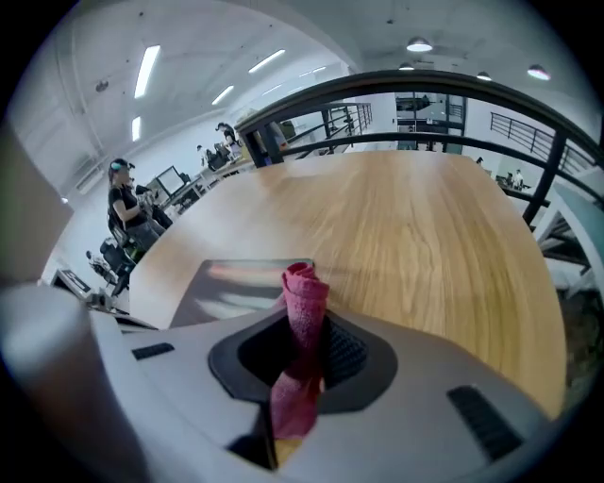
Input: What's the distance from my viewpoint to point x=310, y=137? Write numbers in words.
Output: one thousand four hundred forty-one millimetres
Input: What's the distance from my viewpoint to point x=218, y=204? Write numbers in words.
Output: four hundred ninety-two millimetres
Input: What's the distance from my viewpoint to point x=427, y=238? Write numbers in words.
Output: one hundred fifty-three millimetres
